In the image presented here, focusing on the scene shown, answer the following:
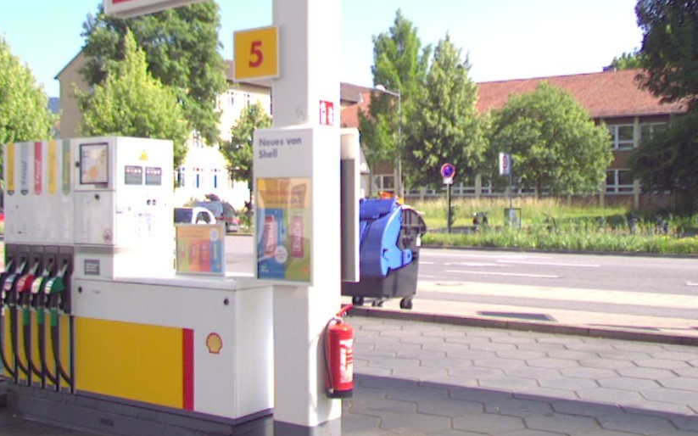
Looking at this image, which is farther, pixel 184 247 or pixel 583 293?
pixel 583 293

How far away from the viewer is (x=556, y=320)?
36.0 ft

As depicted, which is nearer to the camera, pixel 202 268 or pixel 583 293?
pixel 202 268

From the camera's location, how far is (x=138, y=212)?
562 centimetres

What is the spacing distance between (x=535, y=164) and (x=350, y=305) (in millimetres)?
52909

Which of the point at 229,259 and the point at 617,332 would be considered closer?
the point at 229,259

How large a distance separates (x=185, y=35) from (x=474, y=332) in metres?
57.6

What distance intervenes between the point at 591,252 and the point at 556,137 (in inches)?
1275

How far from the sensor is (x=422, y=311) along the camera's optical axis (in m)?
10.5

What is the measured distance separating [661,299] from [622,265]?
8.20 meters

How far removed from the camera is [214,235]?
532cm

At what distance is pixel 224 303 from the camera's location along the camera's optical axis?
4924 millimetres

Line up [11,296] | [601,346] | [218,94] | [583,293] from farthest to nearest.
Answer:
1. [218,94]
2. [583,293]
3. [601,346]
4. [11,296]

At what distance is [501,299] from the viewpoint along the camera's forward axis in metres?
13.9

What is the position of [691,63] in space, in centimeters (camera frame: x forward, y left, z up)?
(3564, -1458, 638)

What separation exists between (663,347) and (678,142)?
40402 mm

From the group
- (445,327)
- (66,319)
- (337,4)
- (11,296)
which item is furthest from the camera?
(445,327)

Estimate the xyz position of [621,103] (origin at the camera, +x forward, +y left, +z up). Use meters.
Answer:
(72.20, -23.40, 9.54)

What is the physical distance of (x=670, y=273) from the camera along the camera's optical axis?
20.5 m

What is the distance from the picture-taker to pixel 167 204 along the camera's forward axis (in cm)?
587

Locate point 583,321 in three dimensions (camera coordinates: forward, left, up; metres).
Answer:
(10.90, -3.04, -1.30)

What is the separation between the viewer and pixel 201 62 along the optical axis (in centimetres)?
6687

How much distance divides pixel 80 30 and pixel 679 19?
45.3 m
